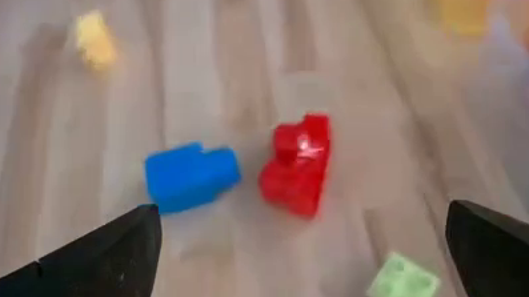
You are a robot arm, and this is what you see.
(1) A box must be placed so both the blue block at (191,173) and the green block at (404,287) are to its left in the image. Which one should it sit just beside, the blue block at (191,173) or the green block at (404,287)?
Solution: the green block
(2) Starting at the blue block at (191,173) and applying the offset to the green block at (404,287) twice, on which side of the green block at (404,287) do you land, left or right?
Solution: right
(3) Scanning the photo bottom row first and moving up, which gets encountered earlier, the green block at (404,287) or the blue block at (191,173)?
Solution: the green block
